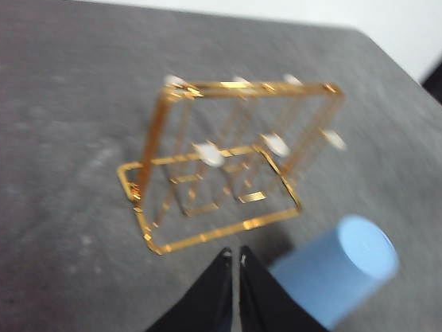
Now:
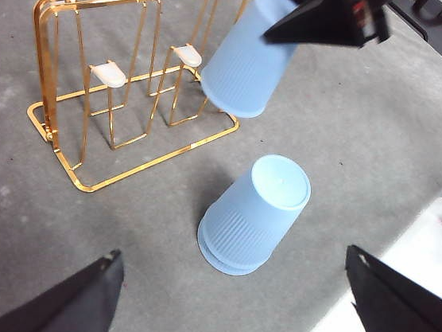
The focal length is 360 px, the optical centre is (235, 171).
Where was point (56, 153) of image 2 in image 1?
[136, 212]
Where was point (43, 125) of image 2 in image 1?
[130, 185]
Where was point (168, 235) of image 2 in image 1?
hidden
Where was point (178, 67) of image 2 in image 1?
[251, 148]
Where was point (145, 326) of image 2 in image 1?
out of view
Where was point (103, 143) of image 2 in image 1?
[177, 209]
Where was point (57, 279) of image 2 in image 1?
out of view
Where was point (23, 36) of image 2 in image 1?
[125, 106]
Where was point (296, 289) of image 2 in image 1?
out of view
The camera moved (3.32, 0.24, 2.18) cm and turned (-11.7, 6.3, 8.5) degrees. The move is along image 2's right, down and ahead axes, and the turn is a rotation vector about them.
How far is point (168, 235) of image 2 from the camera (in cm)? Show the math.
In image 1: hidden, so can't triangulate
Estimated depth ~ 39.3 cm
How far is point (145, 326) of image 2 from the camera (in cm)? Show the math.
In image 1: out of view, so can't triangulate
Estimated depth ~ 33.8 cm
